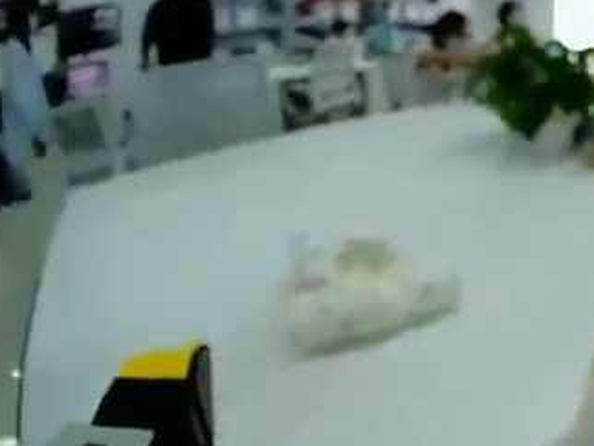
Comparing how far the surface at (316,232) and the surface at (382,364) are from the camera, the nearer is the surface at (382,364).
In this image, the depth of the surface at (591,342) is roughly 299 millimetres.
The camera is separated from the surface at (580,59) by 621 millimetres.
